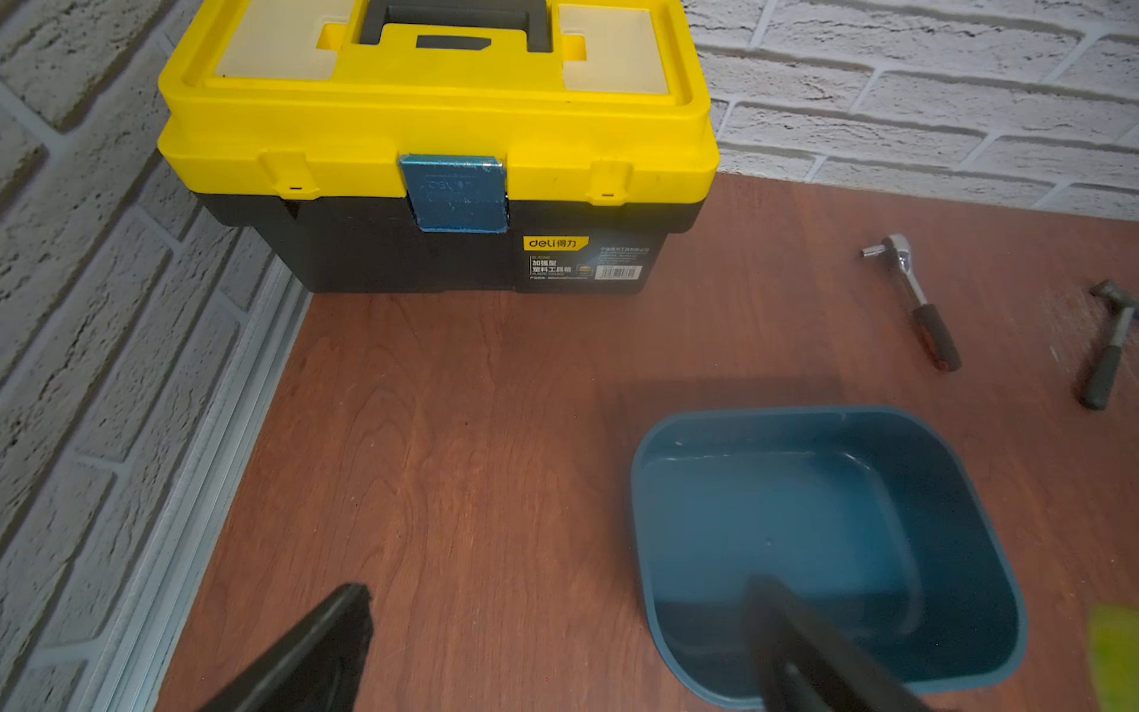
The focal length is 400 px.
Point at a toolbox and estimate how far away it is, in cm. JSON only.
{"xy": [436, 144], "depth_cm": 25.6}
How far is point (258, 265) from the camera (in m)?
0.428
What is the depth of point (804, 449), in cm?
35.0
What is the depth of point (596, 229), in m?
0.323
